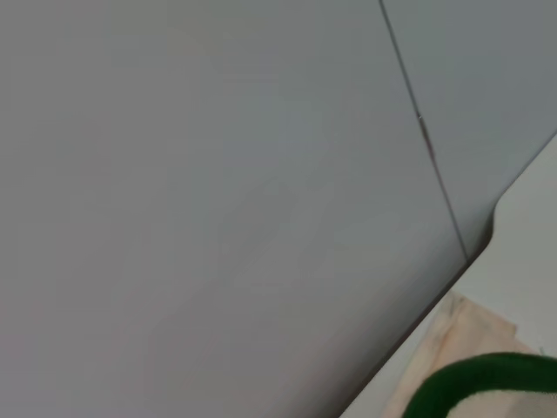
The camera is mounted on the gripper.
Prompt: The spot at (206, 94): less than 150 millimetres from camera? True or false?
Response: False

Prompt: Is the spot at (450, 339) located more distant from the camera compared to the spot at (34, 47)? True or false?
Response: True

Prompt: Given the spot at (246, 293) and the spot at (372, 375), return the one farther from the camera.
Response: The spot at (372, 375)

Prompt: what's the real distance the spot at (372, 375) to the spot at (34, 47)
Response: 417 millimetres

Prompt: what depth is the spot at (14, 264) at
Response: 273 millimetres

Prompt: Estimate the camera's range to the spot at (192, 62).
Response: 292 millimetres

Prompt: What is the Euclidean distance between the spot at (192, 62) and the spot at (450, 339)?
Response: 327 millimetres

